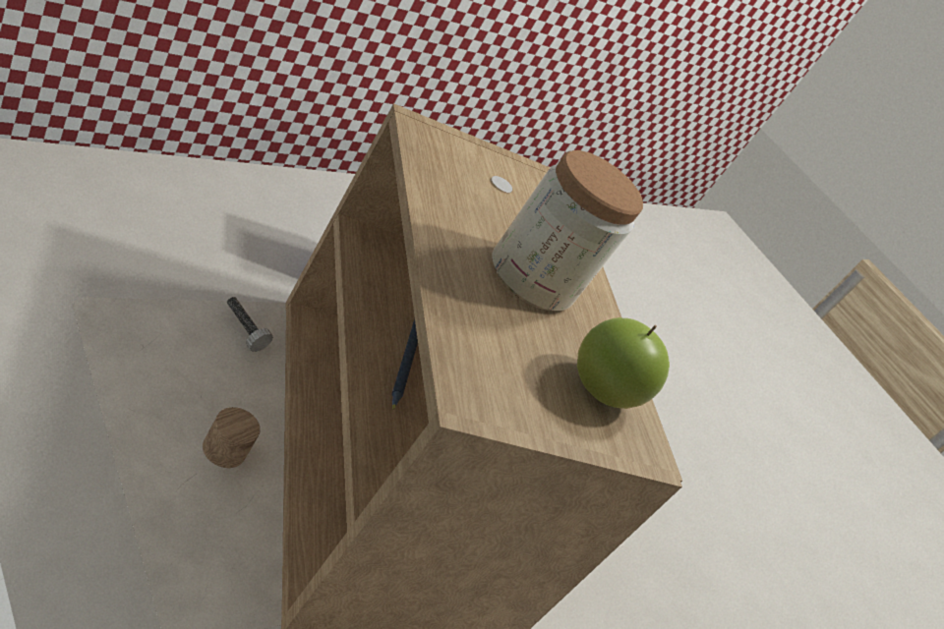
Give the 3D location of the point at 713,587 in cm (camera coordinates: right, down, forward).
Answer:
(29.2, 33.0, 110.0)

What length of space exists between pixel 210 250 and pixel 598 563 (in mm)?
590

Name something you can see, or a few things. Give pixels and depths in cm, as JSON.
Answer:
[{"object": "jar", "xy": [566, 231], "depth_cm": 72.6}, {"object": "pen", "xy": [405, 367], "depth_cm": 84.2}]

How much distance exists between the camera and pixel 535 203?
74.4 centimetres

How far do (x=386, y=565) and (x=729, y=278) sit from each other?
1225mm

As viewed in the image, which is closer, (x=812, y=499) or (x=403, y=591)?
(x=403, y=591)

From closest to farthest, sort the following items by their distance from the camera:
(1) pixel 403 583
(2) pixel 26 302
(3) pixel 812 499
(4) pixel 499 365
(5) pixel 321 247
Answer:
(4) pixel 499 365 → (1) pixel 403 583 → (2) pixel 26 302 → (5) pixel 321 247 → (3) pixel 812 499

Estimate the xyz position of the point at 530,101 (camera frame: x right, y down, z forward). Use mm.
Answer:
(99, -359, 1534)

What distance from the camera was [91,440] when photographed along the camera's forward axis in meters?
0.813

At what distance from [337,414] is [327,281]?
0.538 feet

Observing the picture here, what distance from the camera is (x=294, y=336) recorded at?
101.9 cm

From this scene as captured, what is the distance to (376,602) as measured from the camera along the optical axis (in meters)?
0.758

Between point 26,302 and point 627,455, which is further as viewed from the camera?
point 26,302

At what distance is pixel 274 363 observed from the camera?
39.15 inches

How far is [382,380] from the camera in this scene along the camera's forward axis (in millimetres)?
828

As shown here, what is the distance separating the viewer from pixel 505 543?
0.723 metres

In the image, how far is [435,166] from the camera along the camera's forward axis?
865mm

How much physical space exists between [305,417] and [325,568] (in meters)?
0.245
